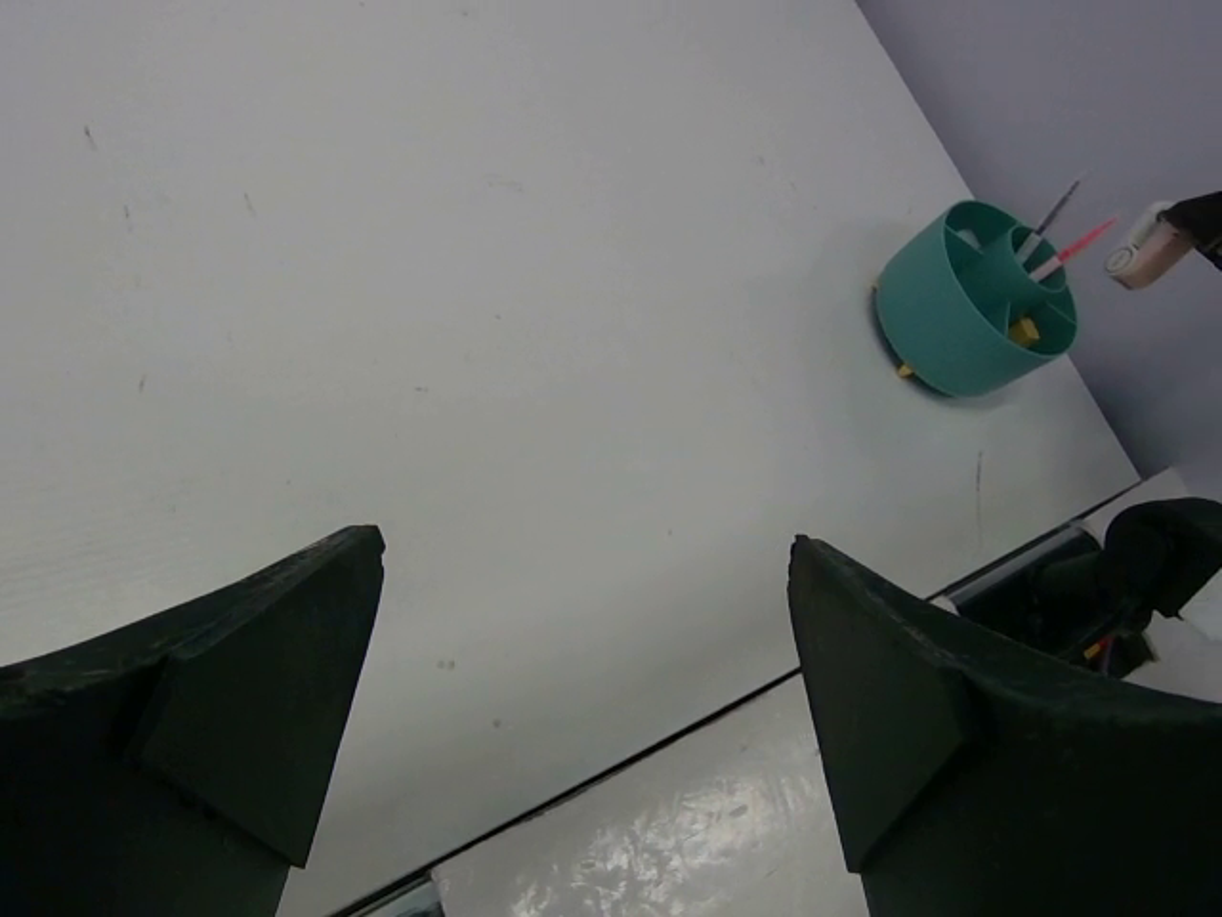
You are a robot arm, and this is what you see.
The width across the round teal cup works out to 15 centimetres.
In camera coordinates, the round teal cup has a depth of 56 centimetres.
